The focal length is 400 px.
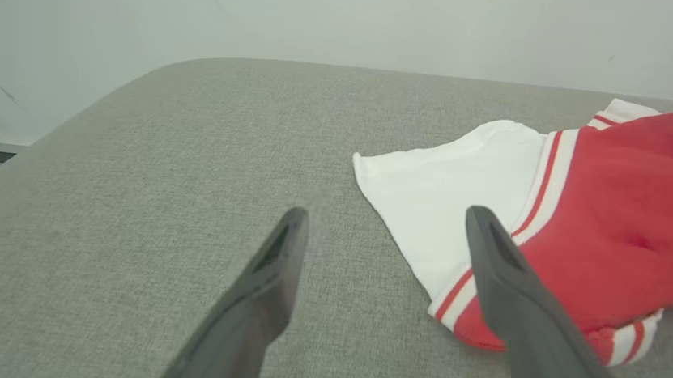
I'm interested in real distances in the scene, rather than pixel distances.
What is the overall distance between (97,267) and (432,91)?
0.31 metres

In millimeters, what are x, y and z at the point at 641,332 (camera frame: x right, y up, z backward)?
(117, -55, -133)

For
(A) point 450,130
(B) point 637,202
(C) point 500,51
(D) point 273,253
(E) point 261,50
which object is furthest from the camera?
(E) point 261,50

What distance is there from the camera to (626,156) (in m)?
0.21

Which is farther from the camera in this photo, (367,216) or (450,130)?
(450,130)

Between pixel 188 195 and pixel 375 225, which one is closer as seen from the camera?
pixel 375 225

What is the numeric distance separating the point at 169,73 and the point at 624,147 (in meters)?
0.43

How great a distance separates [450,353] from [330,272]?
7.2 centimetres

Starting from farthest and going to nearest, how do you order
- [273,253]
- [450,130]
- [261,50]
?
[261,50]
[450,130]
[273,253]

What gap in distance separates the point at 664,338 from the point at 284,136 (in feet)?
0.88

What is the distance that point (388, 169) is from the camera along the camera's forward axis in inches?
10.38

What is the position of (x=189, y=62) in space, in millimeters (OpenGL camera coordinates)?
(-167, 145, -476)

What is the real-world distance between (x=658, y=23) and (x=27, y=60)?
41.51 inches

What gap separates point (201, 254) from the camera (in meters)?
0.22

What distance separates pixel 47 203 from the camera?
0.862 feet

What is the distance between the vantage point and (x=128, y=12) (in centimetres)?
67.7

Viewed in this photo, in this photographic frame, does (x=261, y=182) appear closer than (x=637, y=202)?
No

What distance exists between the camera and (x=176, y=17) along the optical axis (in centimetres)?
66.5

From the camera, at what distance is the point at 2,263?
0.23 meters

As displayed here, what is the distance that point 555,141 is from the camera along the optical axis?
244 mm

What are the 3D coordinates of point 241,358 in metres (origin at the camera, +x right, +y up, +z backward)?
(-0.017, -0.031, -0.072)

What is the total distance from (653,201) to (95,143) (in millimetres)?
379

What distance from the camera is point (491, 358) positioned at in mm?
164
